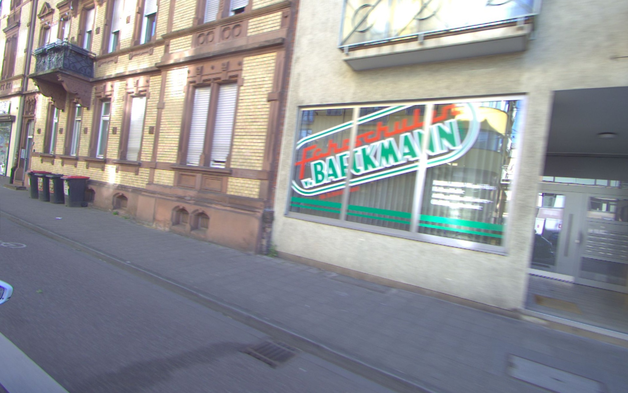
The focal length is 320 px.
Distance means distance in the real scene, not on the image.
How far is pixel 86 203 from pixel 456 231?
12436mm

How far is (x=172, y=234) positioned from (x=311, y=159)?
14.1 feet

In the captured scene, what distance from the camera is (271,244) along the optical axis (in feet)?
23.5

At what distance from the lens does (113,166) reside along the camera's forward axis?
11.1 m

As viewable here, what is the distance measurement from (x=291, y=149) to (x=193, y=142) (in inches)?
136

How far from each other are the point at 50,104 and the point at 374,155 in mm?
15773

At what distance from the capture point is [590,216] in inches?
302

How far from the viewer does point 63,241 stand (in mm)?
6931

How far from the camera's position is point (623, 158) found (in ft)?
24.3

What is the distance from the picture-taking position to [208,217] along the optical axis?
830 centimetres

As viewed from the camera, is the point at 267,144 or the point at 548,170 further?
the point at 548,170

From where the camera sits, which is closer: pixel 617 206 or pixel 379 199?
pixel 379 199

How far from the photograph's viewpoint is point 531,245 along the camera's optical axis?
4612 millimetres

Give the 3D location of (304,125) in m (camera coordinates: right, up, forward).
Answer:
(-0.25, 1.75, 7.36)

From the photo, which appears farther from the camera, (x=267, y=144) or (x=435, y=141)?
(x=267, y=144)

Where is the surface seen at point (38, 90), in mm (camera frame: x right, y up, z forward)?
(-12712, 5047, 14828)

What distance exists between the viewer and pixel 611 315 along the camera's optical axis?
4937mm

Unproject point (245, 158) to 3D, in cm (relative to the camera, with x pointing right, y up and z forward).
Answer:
(-163, 106, 755)

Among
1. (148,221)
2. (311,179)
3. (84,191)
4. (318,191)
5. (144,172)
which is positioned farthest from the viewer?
(84,191)

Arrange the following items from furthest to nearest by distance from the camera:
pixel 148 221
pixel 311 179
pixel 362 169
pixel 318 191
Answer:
pixel 148 221, pixel 311 179, pixel 318 191, pixel 362 169

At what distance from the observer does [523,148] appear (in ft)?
15.5

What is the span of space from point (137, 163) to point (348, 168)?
734 cm

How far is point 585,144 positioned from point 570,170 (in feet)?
3.43
